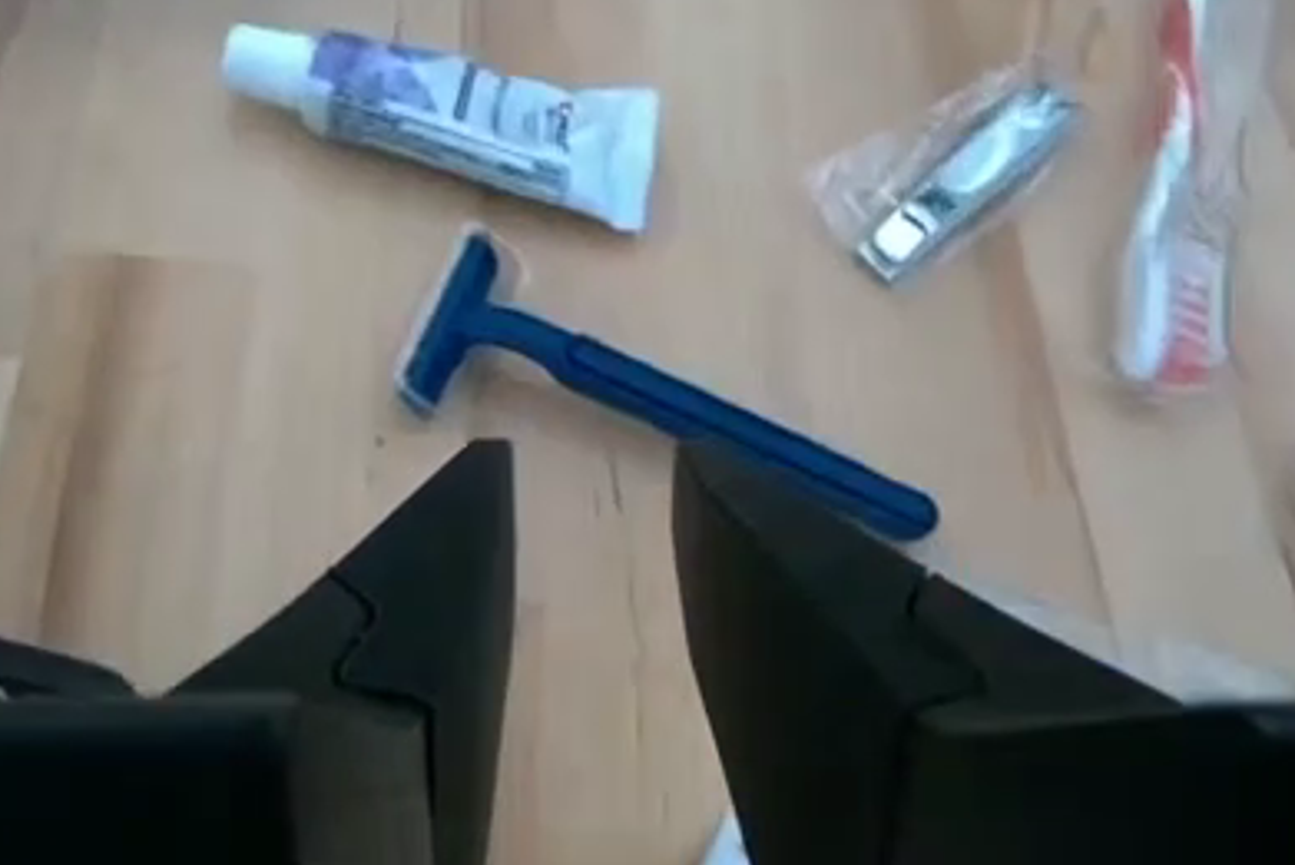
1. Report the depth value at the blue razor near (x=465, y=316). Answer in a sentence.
It's roughly 225 millimetres from the lens.
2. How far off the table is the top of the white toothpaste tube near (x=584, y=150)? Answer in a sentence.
Its top is 20 millimetres up.
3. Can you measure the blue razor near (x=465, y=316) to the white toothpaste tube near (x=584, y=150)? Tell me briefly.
Roughly 52 millimetres in a straight line.
